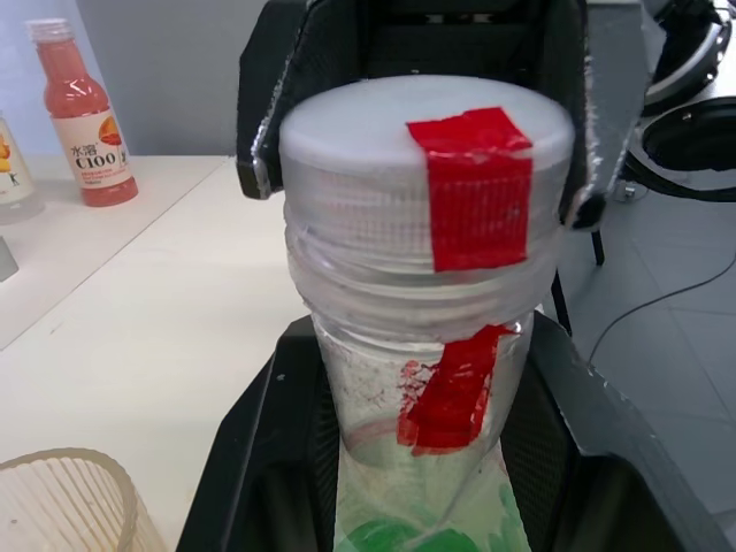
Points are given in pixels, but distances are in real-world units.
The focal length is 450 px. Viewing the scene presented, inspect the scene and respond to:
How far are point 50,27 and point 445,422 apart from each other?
0.60 m

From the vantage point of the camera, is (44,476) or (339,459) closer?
(339,459)

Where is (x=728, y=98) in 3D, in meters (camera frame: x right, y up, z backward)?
(0.184, 0.088, -0.225)

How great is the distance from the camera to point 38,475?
0.475 ft

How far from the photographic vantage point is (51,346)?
33.2cm

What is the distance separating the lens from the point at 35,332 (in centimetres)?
34.8

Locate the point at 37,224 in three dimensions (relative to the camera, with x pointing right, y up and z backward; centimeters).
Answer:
(-36.7, 5.5, -50.6)

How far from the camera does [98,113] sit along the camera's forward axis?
20.17 inches

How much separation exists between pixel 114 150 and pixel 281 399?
573mm

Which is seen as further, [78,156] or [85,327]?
[78,156]

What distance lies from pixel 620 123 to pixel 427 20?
0.05 m

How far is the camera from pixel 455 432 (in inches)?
2.44

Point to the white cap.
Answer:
(351, 127)

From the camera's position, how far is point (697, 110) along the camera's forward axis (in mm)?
232

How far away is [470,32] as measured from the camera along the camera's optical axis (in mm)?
92

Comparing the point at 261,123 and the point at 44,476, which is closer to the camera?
the point at 261,123

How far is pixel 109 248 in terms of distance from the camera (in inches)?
17.83

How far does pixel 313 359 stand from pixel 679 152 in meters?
0.27
